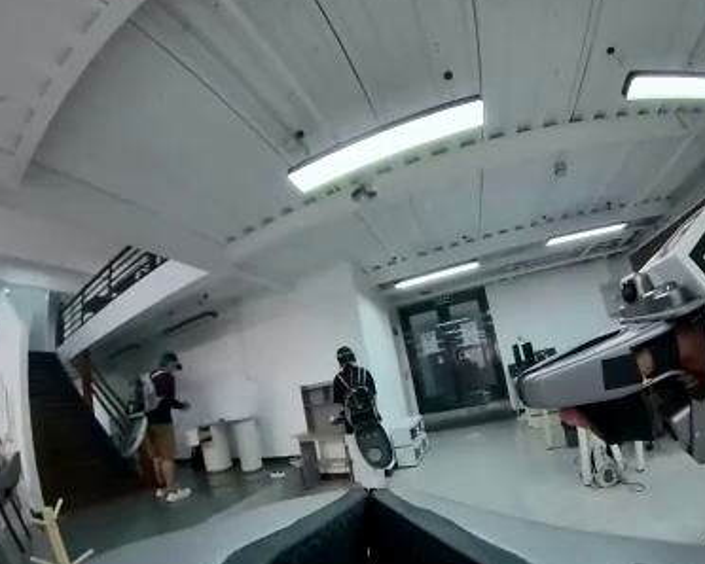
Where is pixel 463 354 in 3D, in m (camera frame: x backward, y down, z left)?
(-5.107, 1.349, -2.136)

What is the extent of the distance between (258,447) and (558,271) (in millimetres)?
5986

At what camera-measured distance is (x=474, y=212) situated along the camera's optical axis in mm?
3247

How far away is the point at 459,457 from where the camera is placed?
300.2cm

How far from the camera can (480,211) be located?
322.9 centimetres

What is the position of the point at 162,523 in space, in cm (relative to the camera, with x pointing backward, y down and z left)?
(-161.9, 194.6, 168.6)

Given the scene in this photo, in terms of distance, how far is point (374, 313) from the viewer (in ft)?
13.706

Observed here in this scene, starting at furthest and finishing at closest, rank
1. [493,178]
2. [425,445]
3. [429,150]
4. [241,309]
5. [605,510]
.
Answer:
[241,309]
[425,445]
[493,178]
[429,150]
[605,510]

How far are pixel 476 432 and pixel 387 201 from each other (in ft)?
12.332

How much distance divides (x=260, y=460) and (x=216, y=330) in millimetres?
2143

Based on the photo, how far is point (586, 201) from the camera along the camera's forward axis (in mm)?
3140

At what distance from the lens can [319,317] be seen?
372.4 cm

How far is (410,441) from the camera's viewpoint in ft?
10.545

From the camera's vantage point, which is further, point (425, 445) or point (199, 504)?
point (425, 445)

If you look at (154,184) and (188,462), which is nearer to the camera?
(154,184)

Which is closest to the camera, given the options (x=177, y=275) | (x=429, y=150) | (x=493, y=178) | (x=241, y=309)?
(x=429, y=150)

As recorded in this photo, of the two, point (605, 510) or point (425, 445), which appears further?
point (425, 445)

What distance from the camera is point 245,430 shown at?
128.88 inches

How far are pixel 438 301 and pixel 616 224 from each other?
3.344 metres

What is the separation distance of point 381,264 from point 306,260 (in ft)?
3.895

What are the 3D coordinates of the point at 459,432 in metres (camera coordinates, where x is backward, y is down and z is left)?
(-4.194, 2.513, -1.841)

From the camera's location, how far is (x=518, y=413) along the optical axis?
432.2 centimetres

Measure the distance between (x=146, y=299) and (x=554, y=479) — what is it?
4.951 meters
